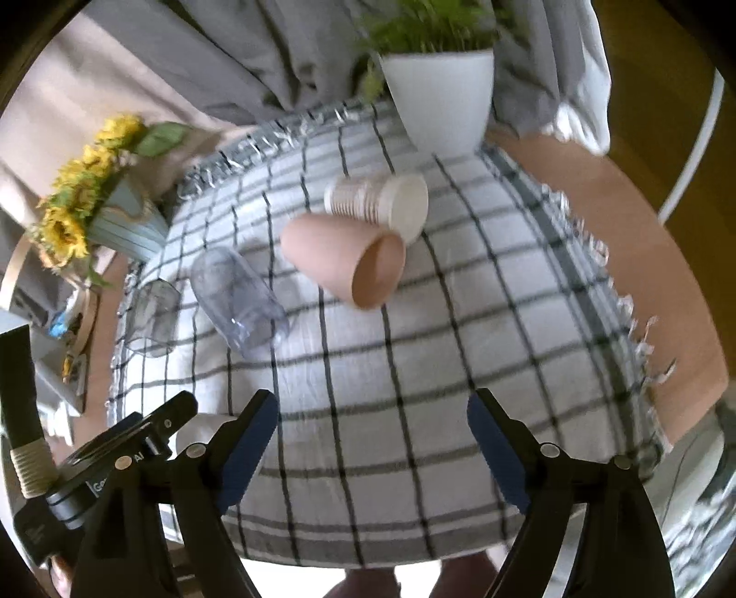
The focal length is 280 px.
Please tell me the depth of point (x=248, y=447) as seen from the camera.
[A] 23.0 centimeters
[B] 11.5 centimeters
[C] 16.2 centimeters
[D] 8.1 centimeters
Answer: D
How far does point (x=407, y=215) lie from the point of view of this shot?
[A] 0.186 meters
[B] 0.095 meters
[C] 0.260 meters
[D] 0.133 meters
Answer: C
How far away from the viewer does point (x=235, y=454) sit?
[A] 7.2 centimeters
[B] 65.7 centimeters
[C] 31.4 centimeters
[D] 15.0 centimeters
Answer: A
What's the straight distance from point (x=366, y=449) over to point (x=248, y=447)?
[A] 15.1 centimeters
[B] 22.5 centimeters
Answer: A
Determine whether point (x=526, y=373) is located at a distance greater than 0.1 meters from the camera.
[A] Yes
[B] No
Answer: A
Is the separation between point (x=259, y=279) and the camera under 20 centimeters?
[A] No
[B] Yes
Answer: A
